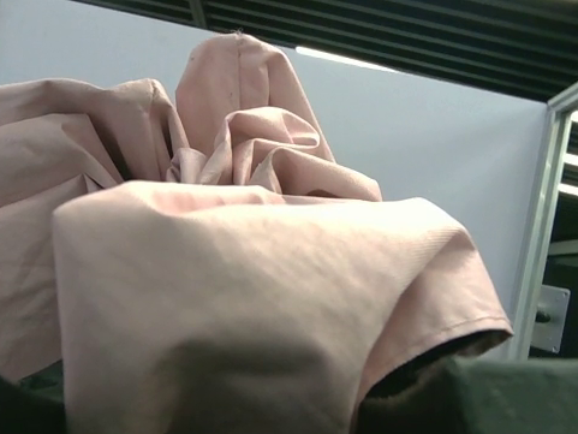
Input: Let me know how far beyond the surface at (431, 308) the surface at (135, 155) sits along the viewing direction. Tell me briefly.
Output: 3.1 cm behind.
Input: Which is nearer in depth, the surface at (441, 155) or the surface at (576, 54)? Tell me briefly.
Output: The surface at (441, 155) is nearer the lens.
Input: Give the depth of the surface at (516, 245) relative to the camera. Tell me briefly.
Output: 89.3 cm or so.
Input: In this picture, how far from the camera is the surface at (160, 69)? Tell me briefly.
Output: Looks like 92.2 cm.
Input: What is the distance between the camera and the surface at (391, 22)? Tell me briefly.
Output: The camera is 304.8 cm from the surface at (391, 22).
